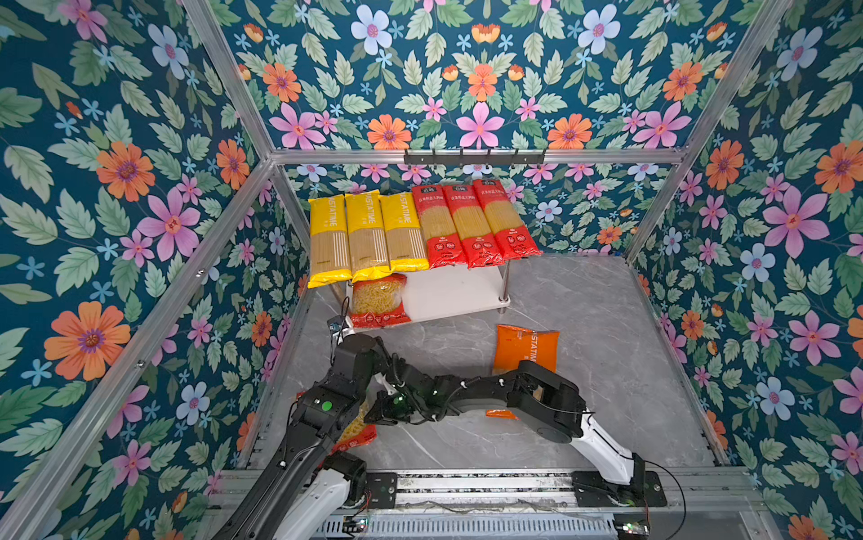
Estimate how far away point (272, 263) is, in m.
1.01
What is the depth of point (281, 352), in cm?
104.3
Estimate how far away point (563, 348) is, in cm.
99.0
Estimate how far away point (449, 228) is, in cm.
76.8
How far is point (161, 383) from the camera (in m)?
0.64
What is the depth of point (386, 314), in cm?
94.6
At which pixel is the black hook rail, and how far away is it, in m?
(433, 159), 0.936 m
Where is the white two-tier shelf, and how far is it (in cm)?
(431, 294), 102.4 cm
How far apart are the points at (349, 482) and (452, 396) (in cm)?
26.0
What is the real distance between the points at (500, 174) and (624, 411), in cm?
75.8
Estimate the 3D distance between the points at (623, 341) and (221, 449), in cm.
112.1
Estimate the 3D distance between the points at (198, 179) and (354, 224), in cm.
33.7
